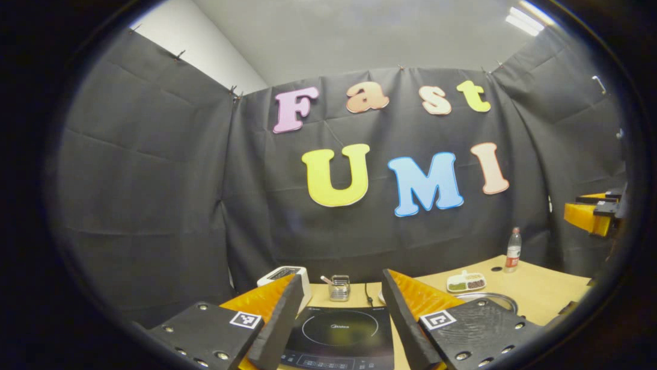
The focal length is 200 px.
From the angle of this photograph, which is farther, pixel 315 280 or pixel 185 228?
pixel 315 280

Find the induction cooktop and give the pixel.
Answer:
(340, 337)

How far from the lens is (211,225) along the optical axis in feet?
2.90

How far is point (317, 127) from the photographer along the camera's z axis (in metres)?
1.06

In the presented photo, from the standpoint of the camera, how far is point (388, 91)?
102.5 centimetres

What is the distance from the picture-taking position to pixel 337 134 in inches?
40.58

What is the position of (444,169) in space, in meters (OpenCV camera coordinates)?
(0.608, -0.087, 0.877)

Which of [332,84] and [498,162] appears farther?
[332,84]

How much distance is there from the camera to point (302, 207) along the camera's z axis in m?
0.98

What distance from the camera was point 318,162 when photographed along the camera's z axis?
100.9 centimetres

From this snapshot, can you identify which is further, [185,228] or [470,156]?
[470,156]

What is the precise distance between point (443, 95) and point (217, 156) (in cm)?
147.5

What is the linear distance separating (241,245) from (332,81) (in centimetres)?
129.7

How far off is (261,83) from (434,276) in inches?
120.08

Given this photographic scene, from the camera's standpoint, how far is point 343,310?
51.6 cm

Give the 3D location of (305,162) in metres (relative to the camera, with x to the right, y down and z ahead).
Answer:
(-0.127, -0.135, 1.023)

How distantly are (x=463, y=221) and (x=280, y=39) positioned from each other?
274.5 centimetres

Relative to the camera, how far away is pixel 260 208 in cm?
100.7
